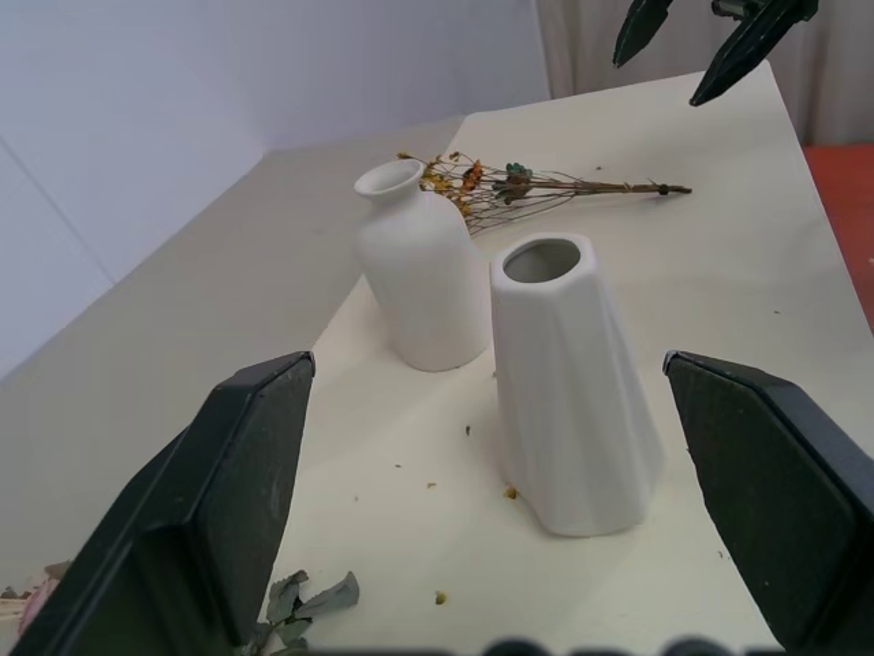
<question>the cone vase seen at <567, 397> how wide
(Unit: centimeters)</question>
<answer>6.3 centimeters.</answer>
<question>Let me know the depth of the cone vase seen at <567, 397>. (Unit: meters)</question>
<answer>0.233 meters.</answer>
